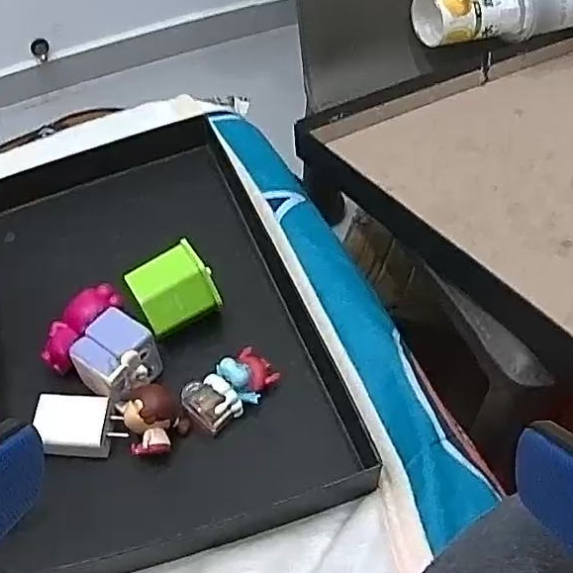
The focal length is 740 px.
**Which is nearer to bumping into the top border of the picture: the brown-haired figurine or the green cube seen at (176, 289)?**
the green cube

**To blur out the brown-haired figurine for privacy, which half of the image can stay sharp, left or right?**
right

